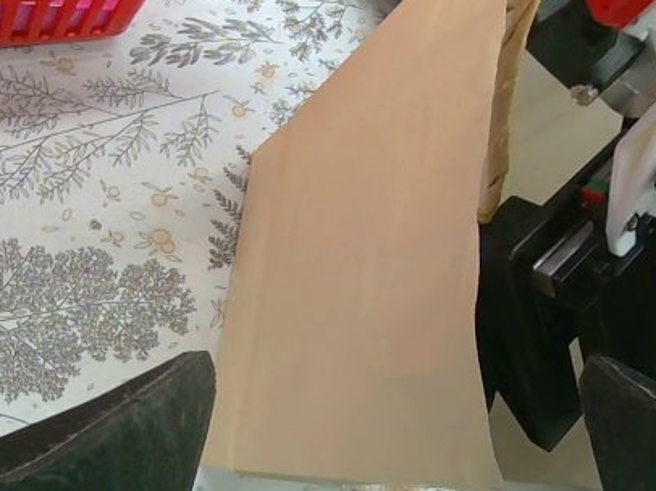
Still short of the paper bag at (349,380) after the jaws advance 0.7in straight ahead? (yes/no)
yes
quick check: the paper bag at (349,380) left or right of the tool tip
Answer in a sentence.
To grasp the paper bag at (349,380), the jaws have to slide left.
